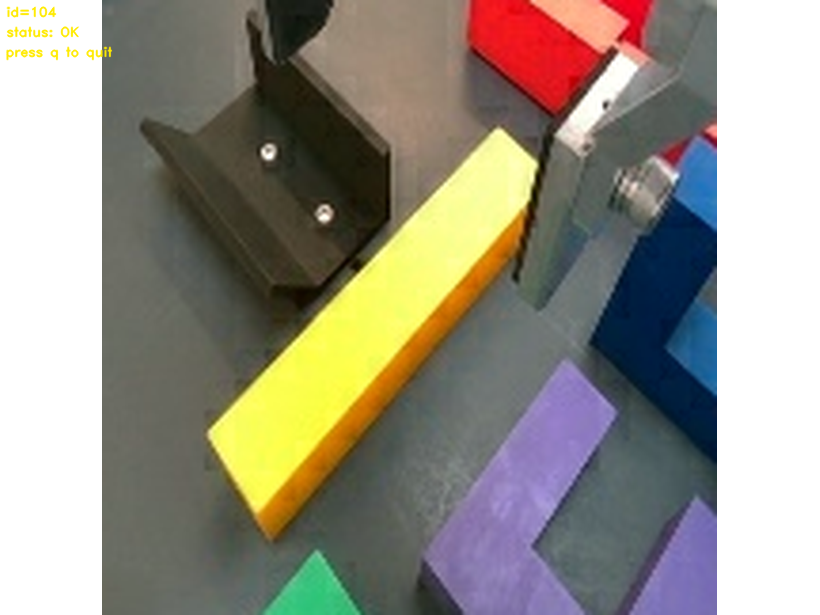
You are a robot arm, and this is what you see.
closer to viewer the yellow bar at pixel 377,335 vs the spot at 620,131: the spot at 620,131
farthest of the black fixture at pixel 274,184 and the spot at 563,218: the black fixture at pixel 274,184
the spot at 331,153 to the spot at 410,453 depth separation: 4.8 centimeters
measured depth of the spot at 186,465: 29.2 centimeters
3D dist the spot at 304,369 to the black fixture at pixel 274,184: 11.6 centimeters
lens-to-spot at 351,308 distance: 28.7 centimeters
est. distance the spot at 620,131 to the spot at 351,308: 19.5 centimeters
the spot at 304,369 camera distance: 27.3 centimeters
